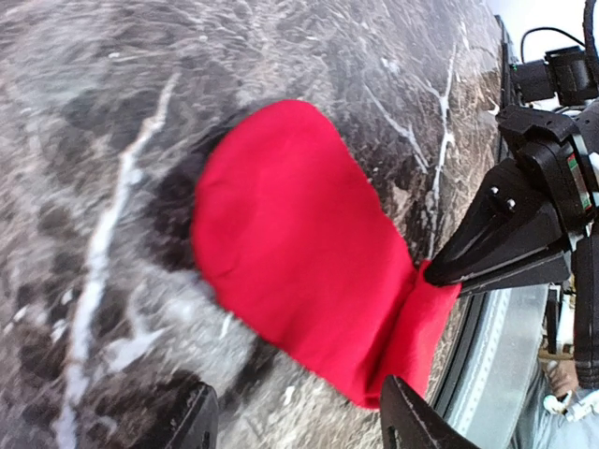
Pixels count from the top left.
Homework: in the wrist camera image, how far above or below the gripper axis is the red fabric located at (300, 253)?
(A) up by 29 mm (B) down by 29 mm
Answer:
(A) up by 29 mm
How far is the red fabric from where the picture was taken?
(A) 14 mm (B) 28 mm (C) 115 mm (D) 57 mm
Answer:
(C) 115 mm
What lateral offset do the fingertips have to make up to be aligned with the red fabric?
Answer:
Right by 1 mm
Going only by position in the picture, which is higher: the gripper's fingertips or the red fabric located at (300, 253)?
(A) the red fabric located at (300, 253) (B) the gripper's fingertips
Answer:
(A) the red fabric located at (300, 253)
